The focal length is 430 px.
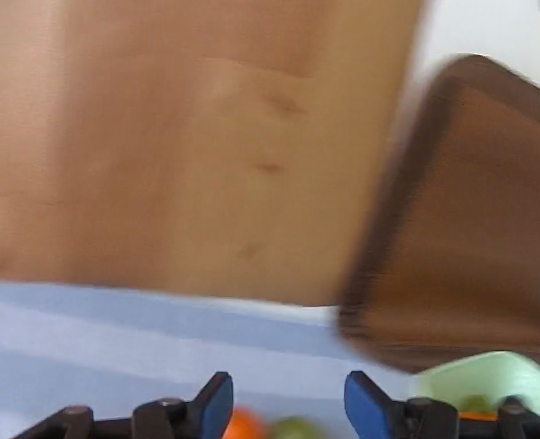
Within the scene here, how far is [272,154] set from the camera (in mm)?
371

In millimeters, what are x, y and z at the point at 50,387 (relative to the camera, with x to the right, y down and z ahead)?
(-146, 104, 238)

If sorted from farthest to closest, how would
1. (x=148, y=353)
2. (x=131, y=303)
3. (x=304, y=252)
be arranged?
(x=304, y=252), (x=131, y=303), (x=148, y=353)

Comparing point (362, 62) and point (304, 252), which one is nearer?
point (362, 62)

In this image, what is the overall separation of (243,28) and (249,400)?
288 mm

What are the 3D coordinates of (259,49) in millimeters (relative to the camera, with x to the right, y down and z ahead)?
(-10, -141, 334)

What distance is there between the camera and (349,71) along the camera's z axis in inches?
13.82

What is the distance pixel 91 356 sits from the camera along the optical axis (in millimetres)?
282

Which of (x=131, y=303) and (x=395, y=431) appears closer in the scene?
(x=395, y=431)

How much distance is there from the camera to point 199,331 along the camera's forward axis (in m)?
0.356

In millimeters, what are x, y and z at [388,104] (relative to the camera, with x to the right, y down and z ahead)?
(105, -106, 368)

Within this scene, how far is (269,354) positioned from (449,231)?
0.730ft

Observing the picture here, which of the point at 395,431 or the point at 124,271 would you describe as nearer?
the point at 395,431

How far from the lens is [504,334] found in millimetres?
485

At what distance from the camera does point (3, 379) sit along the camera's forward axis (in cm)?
22.8

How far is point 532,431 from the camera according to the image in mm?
73

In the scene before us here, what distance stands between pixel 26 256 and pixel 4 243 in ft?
0.086

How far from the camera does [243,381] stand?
0.303m

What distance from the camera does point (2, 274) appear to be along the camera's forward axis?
348mm

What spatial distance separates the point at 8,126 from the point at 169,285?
0.215m

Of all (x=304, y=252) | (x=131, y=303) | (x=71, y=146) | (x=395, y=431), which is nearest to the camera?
(x=395, y=431)

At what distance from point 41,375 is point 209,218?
20.0 cm

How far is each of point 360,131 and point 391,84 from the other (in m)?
0.052
